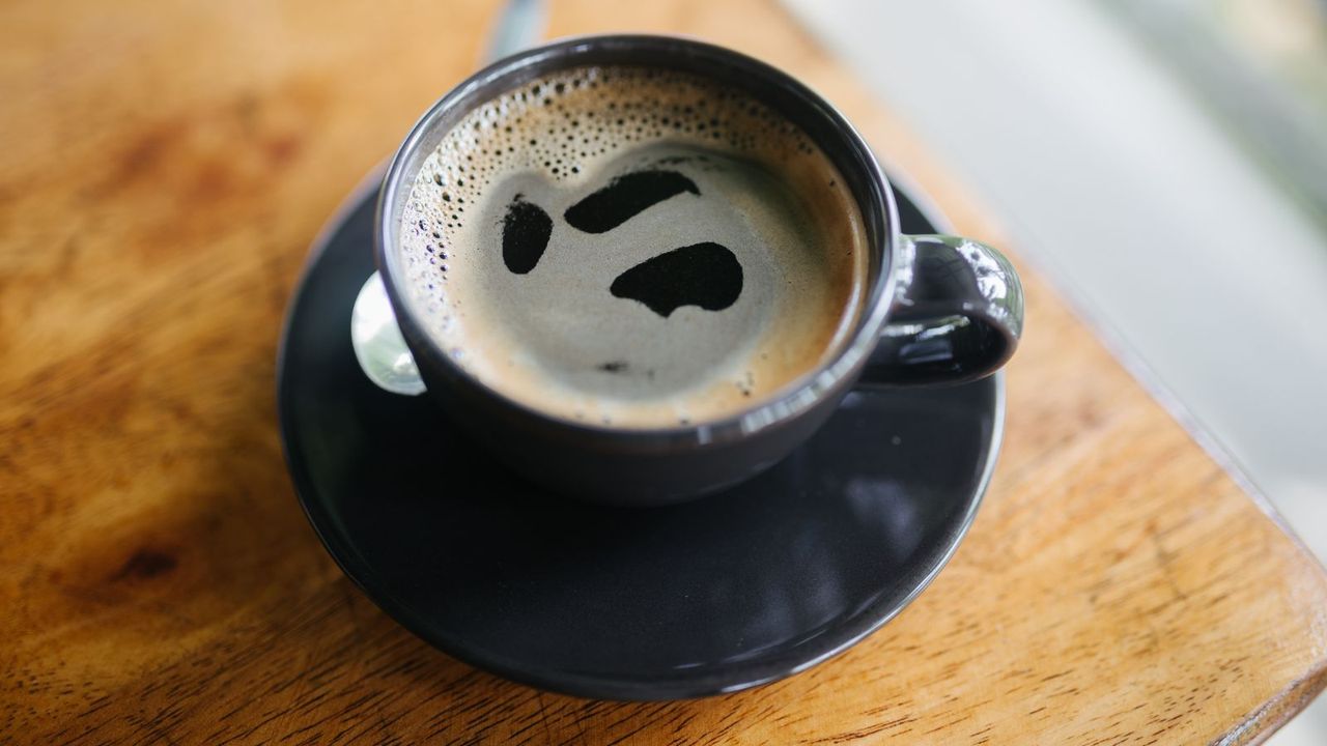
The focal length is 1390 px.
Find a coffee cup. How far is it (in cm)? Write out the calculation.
Position in the image: (659, 269)
Endpoints: (378, 244), (1020, 302)
Span in pixels = sqrt((1020 - 378)^2 + (302 - 244)^2) = 645 px
Actual span: about 12.0 cm
Distance from the camera = focal length * actual span / span in pixels = 1390 * 12.0 / 645 = 25.9 cm
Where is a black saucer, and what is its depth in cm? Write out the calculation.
Position in the image: (622, 563)
Endpoints: (293, 478), (941, 563)
Span in pixels = sqrt((941 - 293)^2 + (563 - 478)^2) = 654 px
Actual span: about 12.0 cm
Distance from the camera = focal length * actual span / span in pixels = 1390 * 12.0 / 654 = 25.5 cm
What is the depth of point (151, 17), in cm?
34.9
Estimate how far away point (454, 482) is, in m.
0.262
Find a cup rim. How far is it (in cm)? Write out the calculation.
Position in the image: (692, 432)
Endpoints: (385, 180), (891, 296)
Span in pixels = sqrt((891 - 385)^2 + (296 - 180)^2) = 519 px
Actual span: about 9.0 cm
Distance from the camera = focal length * actual span / span in pixels = 1390 * 9.0 / 519 = 24.1 cm
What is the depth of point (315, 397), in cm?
27.0
